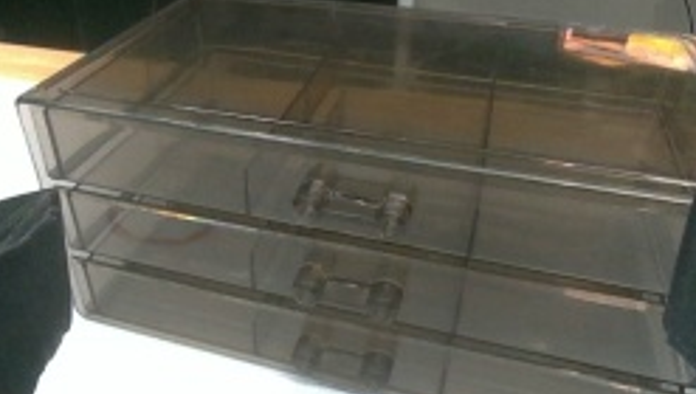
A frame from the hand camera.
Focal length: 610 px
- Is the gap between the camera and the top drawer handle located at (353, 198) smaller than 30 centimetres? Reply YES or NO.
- YES.
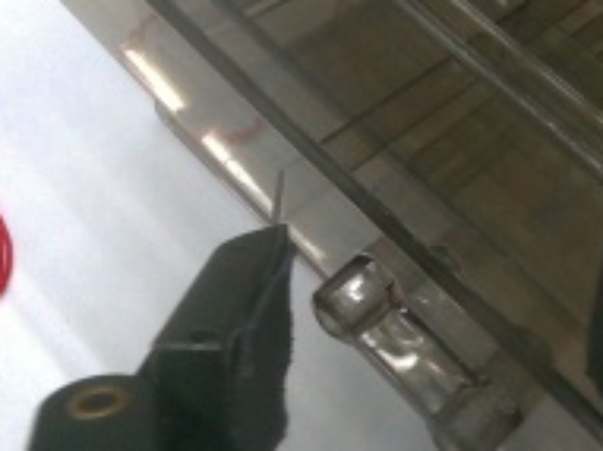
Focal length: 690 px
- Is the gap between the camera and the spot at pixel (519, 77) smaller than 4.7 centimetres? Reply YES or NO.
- NO.
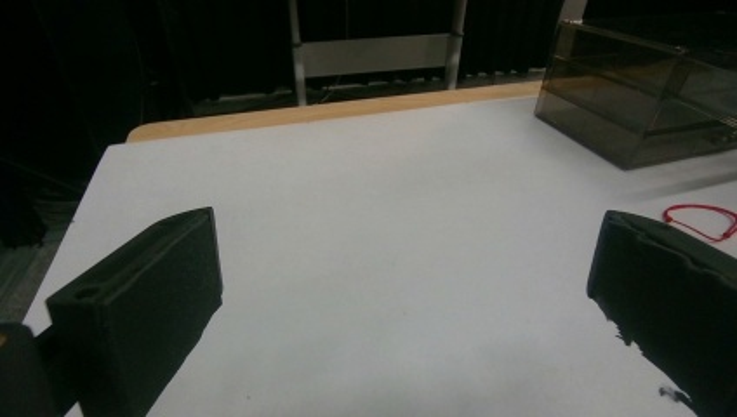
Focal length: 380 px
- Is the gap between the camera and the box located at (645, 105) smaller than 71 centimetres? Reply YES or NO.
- YES.
